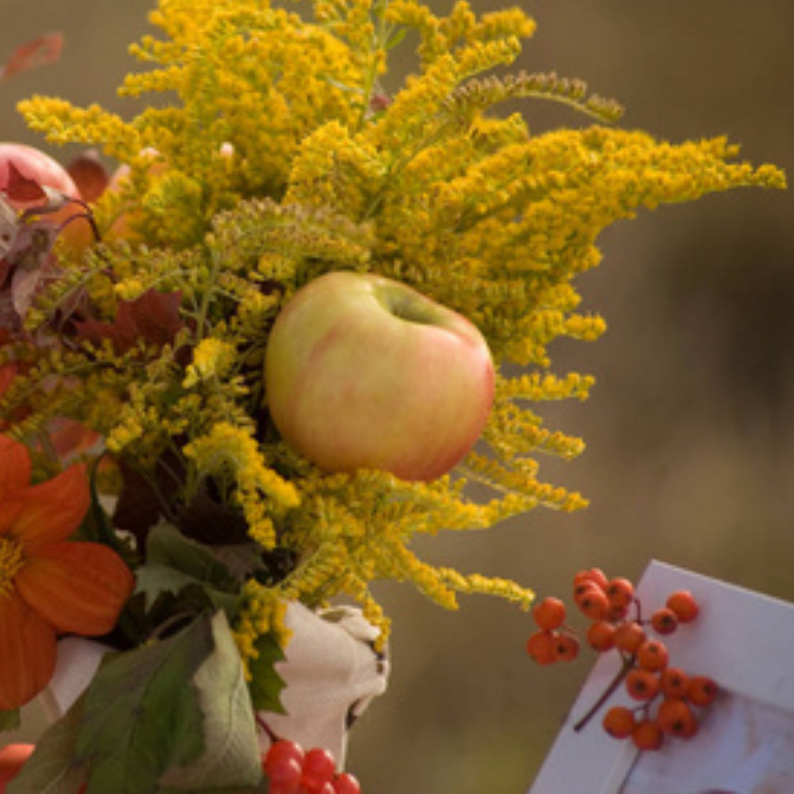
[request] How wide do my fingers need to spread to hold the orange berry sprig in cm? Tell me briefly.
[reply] The orange berry sprig: about 5.5cm.
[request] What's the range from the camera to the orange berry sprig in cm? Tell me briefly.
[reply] Approximately 69.9cm.
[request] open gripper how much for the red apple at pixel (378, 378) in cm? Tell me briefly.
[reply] Maybe 7.0cm.
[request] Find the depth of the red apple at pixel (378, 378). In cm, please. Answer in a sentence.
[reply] It's roughly 65.2cm from the lens.
